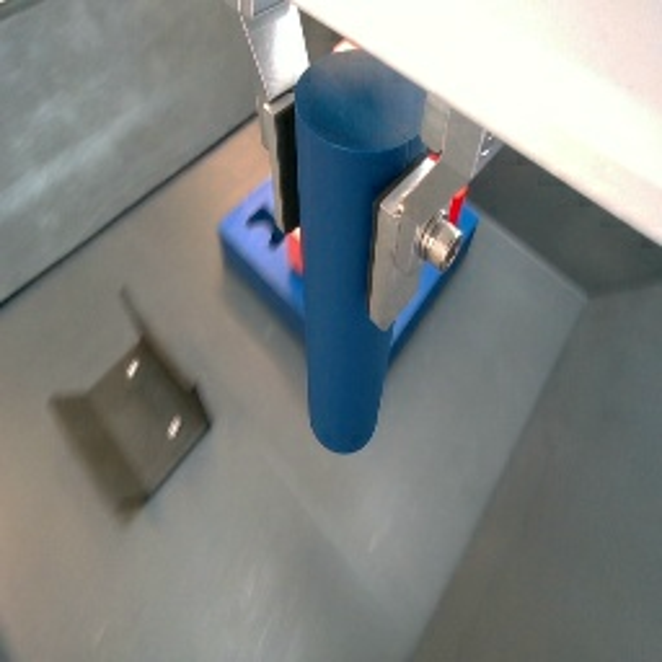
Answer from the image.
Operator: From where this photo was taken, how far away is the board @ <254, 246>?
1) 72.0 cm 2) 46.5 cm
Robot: 2)
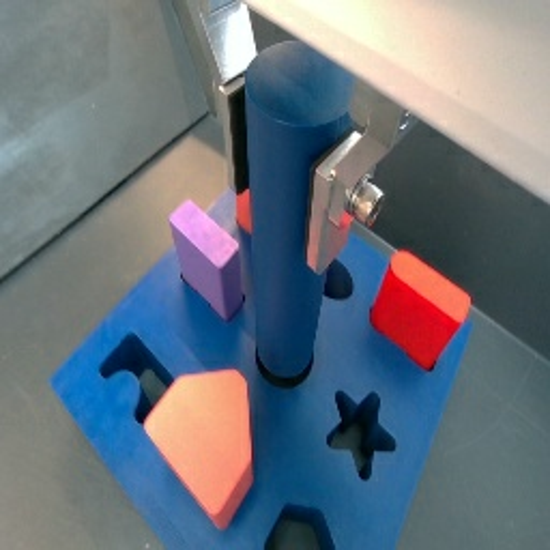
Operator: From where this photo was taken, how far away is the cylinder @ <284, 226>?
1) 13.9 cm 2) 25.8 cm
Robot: 1)
